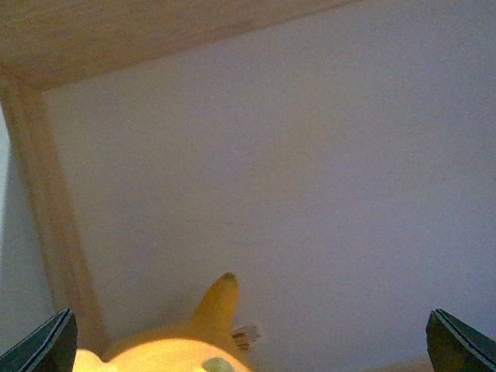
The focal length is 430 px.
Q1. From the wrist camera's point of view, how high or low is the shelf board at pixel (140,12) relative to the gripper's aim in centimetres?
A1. up 5.1

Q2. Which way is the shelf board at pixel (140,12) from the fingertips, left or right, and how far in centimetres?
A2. left 6.5

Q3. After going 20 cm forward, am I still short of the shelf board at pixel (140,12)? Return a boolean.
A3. True

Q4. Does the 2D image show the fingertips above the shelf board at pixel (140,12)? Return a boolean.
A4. False

